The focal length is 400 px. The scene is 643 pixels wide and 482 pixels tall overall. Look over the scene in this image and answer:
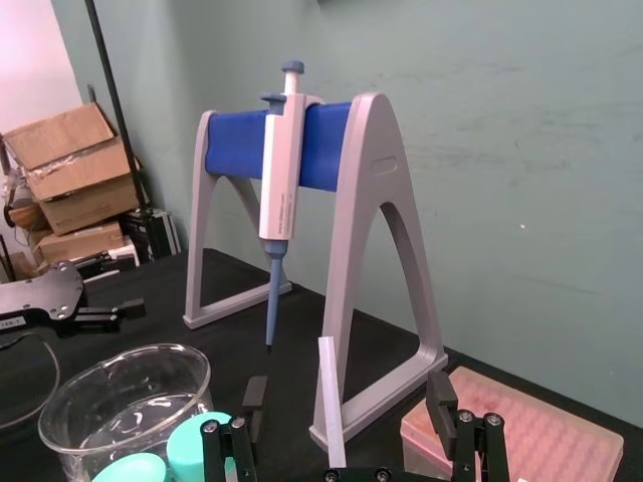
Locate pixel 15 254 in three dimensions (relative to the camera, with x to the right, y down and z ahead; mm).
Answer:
(-1611, 37, 2037)

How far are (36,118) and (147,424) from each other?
2544 mm

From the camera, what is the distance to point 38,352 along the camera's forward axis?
51.5 centimetres

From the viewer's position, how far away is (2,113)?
2050 millimetres

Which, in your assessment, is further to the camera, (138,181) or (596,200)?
(138,181)

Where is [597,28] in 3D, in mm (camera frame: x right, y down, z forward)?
(329, -266, 475)

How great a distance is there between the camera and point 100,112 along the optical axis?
1.62 metres

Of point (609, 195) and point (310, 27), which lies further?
point (310, 27)

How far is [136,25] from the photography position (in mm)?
1412

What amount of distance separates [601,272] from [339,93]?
56.4cm

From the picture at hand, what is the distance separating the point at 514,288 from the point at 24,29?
2634mm

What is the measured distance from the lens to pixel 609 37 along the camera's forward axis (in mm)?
470

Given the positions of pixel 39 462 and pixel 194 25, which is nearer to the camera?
pixel 39 462

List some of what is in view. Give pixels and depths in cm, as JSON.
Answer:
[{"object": "rod", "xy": [328, 406], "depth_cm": 16.6}]

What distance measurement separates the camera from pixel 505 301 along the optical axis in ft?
2.21

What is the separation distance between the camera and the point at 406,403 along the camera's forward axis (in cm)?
36.5

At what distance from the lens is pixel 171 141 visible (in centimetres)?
149.1

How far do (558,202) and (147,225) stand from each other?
101.7 centimetres
